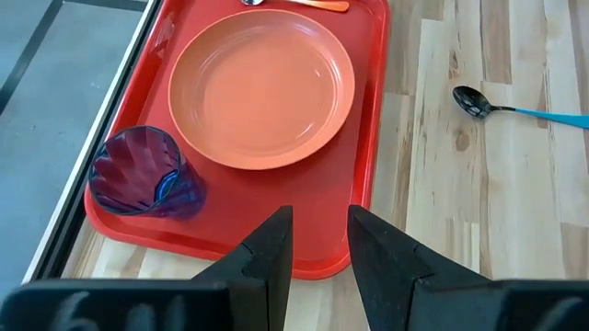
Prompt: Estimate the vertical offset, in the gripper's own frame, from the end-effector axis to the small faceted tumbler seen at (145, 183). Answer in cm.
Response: 8.7 down

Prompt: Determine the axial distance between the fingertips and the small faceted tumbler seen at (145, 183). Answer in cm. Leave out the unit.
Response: 24.0

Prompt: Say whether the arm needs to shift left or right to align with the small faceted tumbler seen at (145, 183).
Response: left

